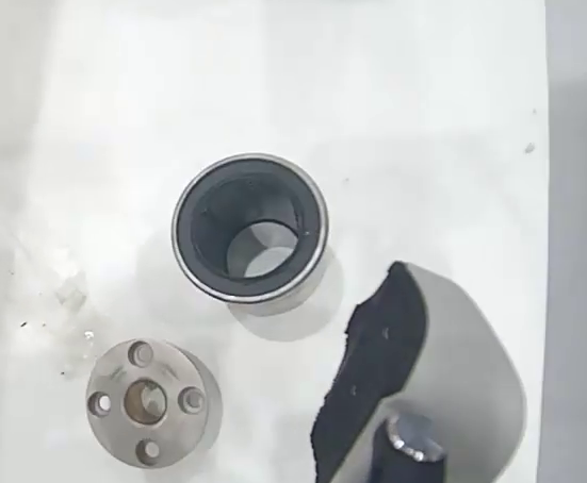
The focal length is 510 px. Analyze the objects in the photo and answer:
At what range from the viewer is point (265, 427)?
22.9cm

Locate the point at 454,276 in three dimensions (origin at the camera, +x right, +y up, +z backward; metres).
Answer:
(0.064, -0.015, -0.235)

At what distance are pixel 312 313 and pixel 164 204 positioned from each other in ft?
0.29

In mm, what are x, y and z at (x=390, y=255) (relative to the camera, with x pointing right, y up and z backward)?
(39, -6, -238)

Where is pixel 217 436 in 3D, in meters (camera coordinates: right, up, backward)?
(-0.033, -0.089, -0.229)

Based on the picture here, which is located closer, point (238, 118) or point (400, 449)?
point (400, 449)

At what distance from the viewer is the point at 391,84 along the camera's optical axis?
0.25 metres

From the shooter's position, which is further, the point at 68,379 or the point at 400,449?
the point at 68,379

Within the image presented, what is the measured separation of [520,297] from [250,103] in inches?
5.66

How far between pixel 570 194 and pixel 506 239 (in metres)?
0.72

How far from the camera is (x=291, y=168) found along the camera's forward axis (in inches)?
6.89

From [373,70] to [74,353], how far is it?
197mm

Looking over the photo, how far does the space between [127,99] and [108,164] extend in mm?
37

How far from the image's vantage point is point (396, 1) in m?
0.26

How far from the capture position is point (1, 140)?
10.38 inches

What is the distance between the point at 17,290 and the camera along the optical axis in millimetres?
245

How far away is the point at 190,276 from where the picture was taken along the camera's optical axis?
17.1 centimetres

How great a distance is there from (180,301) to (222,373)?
0.130 feet

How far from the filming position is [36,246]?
0.25m

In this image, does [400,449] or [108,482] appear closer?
[400,449]

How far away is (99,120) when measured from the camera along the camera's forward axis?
0.26m
